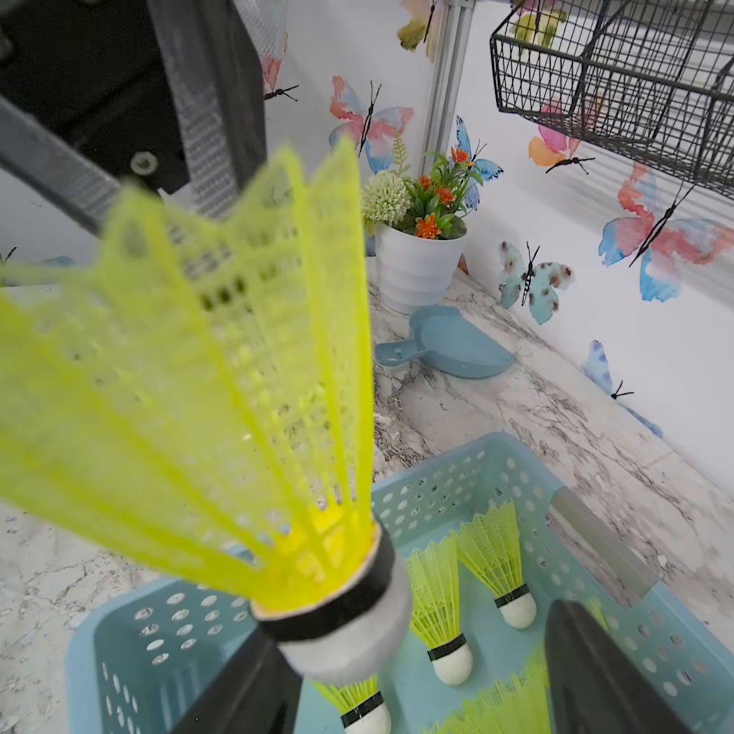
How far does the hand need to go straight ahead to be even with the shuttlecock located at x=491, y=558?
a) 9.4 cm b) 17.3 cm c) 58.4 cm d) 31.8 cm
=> b
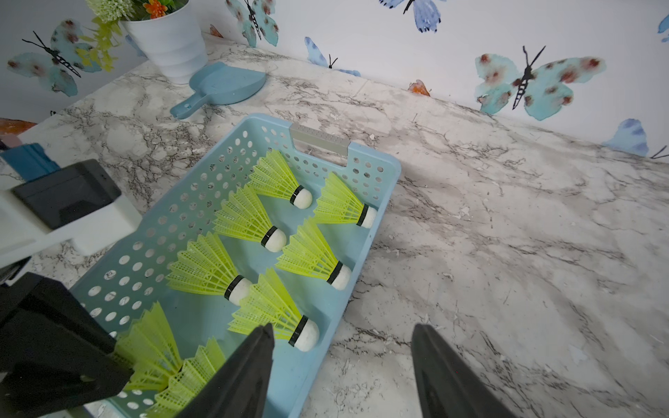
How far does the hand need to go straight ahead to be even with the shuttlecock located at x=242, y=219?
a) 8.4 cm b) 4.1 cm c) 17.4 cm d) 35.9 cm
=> c
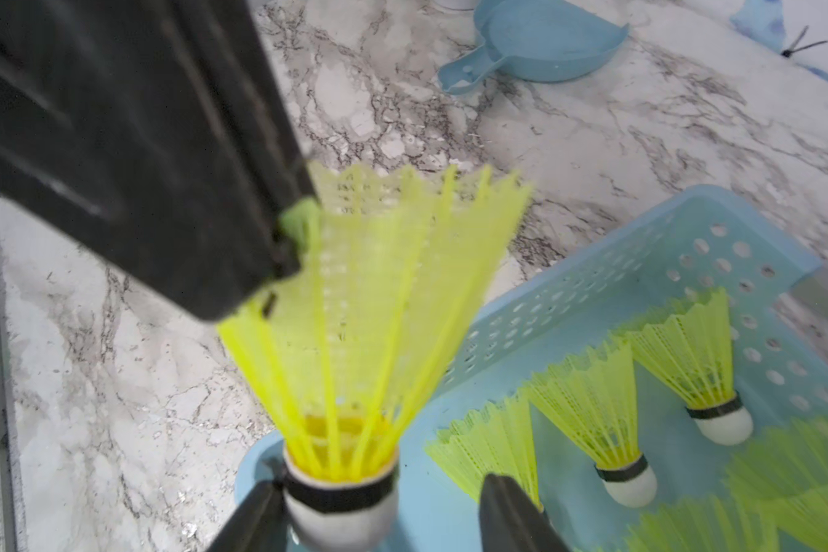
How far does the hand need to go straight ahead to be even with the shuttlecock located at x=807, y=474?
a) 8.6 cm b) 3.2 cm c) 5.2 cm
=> a
